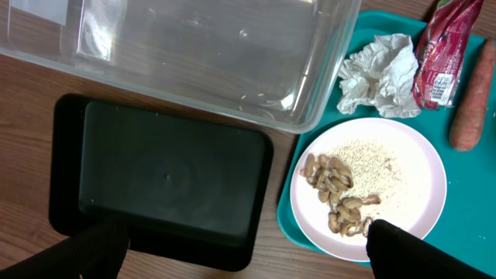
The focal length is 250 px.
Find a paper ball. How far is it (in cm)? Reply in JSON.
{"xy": [380, 74], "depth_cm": 26.9}
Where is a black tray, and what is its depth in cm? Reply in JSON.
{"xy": [162, 178], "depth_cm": 34.7}
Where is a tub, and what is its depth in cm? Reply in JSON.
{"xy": [194, 63], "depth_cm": 31.8}
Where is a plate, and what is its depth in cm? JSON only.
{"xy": [403, 178], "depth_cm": 31.5}
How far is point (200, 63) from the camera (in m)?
0.318
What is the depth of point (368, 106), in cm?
30.6
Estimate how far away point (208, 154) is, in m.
0.338
